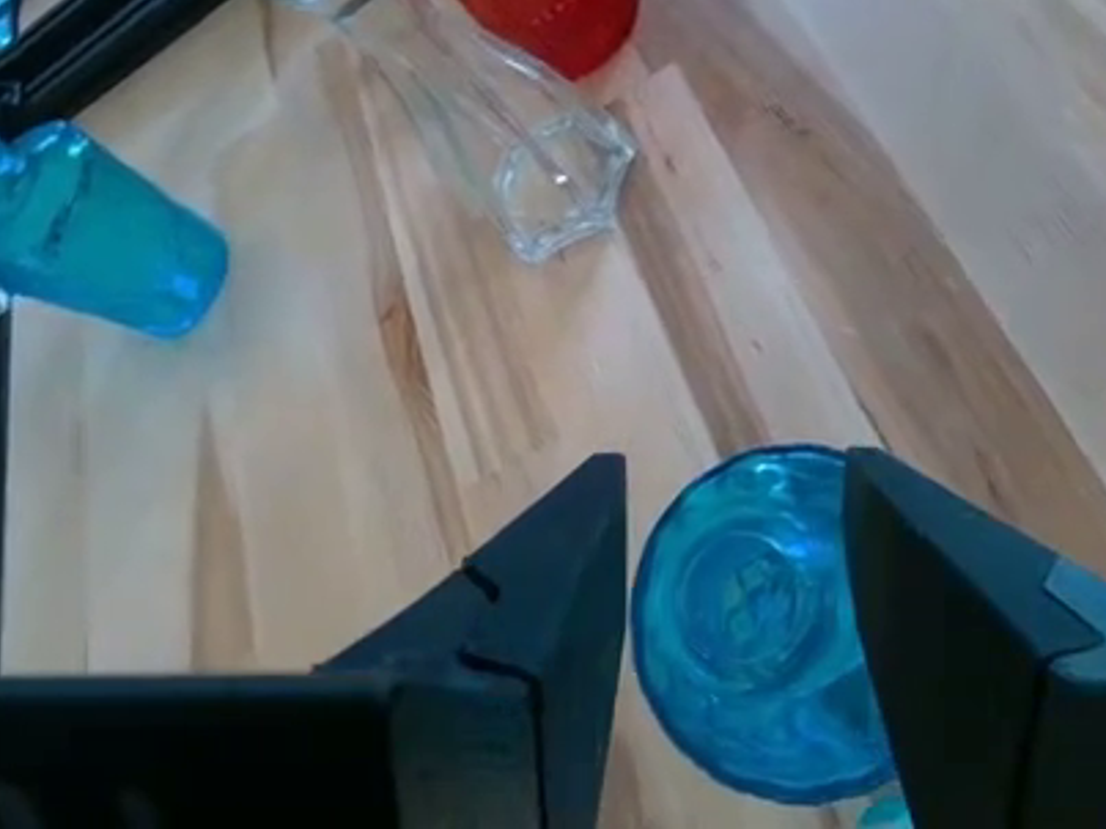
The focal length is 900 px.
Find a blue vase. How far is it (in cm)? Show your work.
Pixel: (78, 237)
Edges: (57, 303), (103, 148)
Apparent size = √((103 - 57)² + (303 - 148)²) = 162 px
True size ≈ 6.4 cm
Distance from the camera = focal length × true size / apparent size = 900 × 6.4 / 162 = 35.6 cm
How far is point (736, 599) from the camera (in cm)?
15.1
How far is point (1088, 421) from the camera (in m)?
0.229
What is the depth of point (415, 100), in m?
0.270
